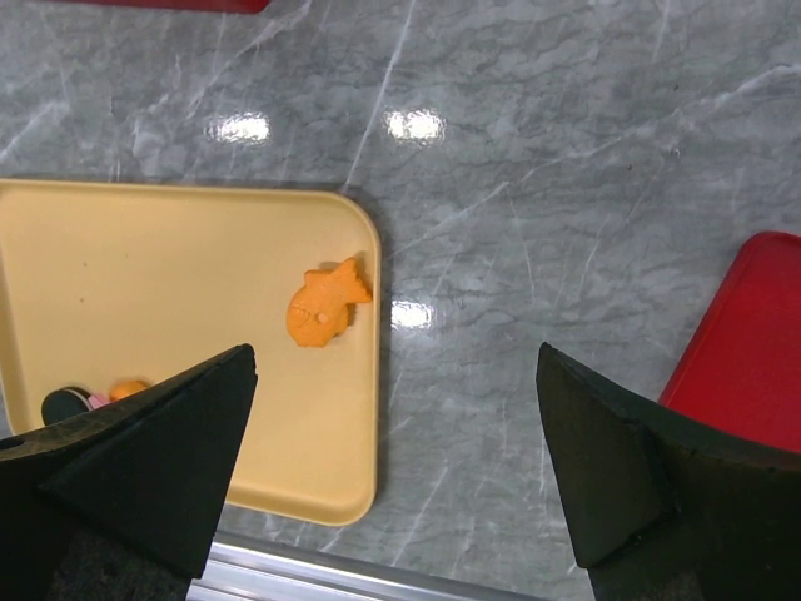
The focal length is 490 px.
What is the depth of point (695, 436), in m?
0.079
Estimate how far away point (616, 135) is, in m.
0.248
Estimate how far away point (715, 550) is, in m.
0.063
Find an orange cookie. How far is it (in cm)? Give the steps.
Location: (318, 316)
Edges: (286, 321), (365, 286)
Apparent size = √((365 - 286)² + (321 - 286)²) = 86 px
True size ≈ 5.3 cm
Depth = focal length × true size / apparent size = 490 × 5.3 / 86 = 30.2 cm
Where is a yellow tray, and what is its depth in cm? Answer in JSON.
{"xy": [129, 281], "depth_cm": 34.0}
